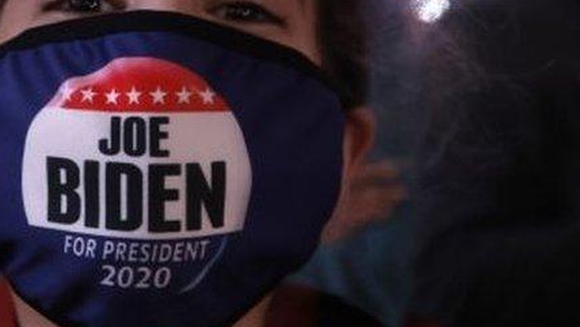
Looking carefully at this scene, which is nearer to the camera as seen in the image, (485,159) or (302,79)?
(302,79)

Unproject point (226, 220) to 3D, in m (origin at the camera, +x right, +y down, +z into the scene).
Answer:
(-0.05, 0.05, 1.16)

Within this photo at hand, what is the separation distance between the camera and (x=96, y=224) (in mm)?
1118

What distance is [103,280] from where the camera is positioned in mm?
1114

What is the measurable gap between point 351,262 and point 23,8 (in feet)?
2.58

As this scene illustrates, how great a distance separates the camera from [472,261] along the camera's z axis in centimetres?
210

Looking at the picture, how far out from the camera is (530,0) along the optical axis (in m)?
2.22

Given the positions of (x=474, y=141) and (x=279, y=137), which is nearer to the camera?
(x=279, y=137)

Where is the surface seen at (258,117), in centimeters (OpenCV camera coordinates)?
(-3, -4, 119)

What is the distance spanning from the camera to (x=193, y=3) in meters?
1.19

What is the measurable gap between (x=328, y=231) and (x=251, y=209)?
0.98 ft

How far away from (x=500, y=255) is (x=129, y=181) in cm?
109

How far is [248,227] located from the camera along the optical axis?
1179mm

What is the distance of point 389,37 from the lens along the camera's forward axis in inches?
61.1

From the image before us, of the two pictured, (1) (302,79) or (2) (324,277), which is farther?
(2) (324,277)

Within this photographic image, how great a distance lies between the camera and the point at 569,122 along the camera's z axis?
2.17m

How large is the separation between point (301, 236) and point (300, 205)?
0.09ft

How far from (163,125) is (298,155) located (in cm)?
15

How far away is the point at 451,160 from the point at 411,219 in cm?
20

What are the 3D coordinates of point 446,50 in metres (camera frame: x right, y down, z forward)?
(0.17, -0.13, 1.60)

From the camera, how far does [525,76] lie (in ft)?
6.80
